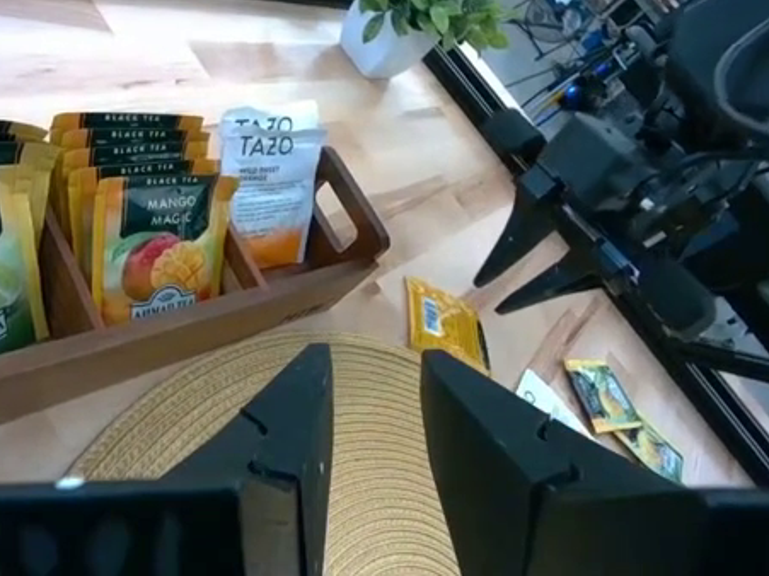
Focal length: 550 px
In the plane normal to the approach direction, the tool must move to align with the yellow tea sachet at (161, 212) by 8.0 cm left and 0.3 cm up.
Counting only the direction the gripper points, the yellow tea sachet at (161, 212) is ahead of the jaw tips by 12.1 cm.
